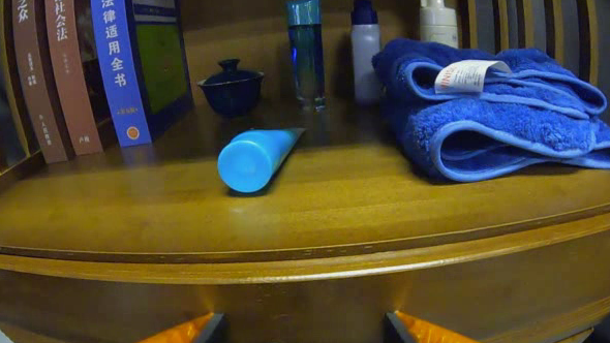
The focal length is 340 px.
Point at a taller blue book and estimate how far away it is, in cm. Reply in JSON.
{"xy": [135, 38], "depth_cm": 26.3}
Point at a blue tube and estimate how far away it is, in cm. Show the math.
Position in the image: (257, 156)
Edge pixels: (232, 138), (279, 169)
Size in pixels = sqrt((279 - 232)^2 + (169 - 138)^2) = 56 px
Actual size ≈ 3.1 cm
Distance from the camera = focal length * actual size / size in pixels = 340 * 3.1 / 56 = 18.8 cm
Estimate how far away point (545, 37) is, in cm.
24.4
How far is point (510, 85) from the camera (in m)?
0.179
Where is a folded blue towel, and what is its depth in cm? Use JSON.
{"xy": [498, 111], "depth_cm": 16.6}
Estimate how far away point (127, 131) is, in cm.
29.5
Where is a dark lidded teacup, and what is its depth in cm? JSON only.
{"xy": [232, 87], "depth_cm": 32.1}
